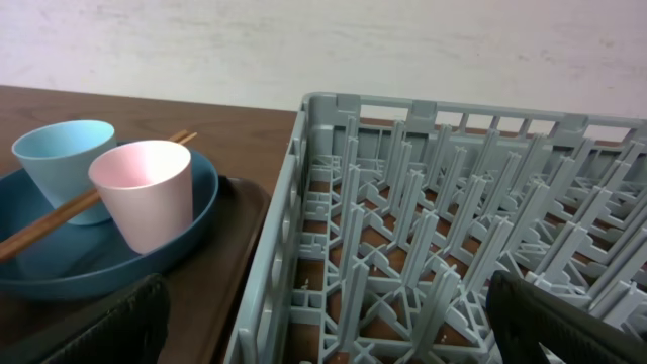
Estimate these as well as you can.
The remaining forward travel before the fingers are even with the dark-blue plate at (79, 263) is 0.153 m.
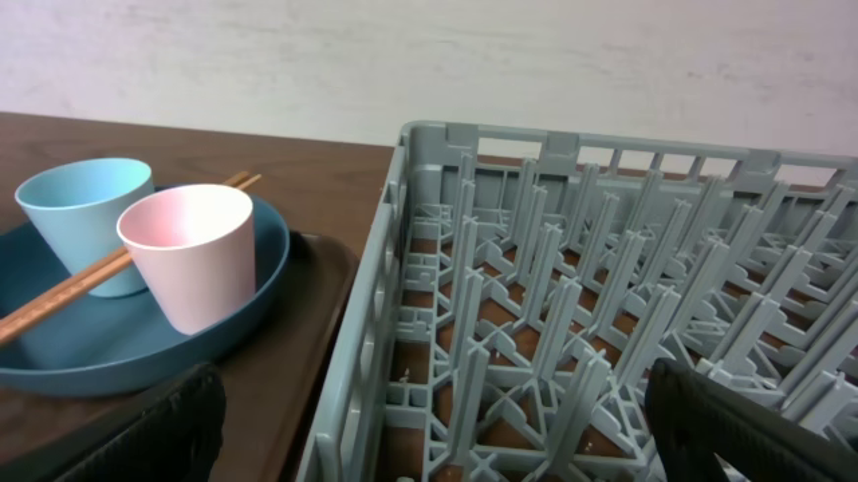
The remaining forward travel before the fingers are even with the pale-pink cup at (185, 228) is 0.202 m.
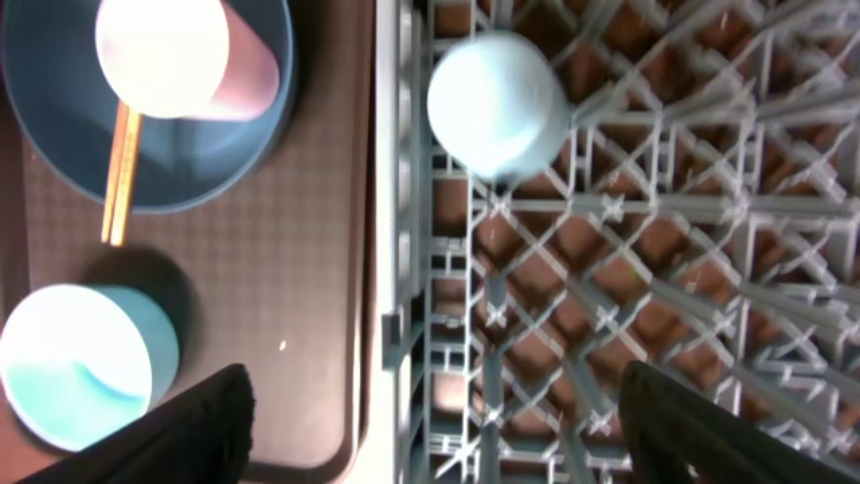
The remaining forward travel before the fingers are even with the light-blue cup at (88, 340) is 0.208 m.
